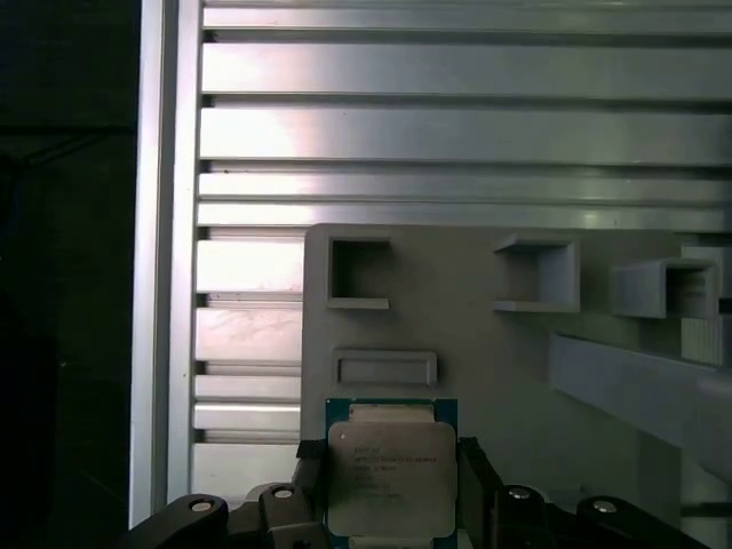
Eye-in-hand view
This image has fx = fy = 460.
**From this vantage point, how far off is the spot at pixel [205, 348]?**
26.8 cm.

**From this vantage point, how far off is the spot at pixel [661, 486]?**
25.6 cm.

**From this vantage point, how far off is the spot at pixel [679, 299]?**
23.8 cm.

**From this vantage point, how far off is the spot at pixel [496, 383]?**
25.8 cm.

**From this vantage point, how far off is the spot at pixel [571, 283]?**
22.1 cm.

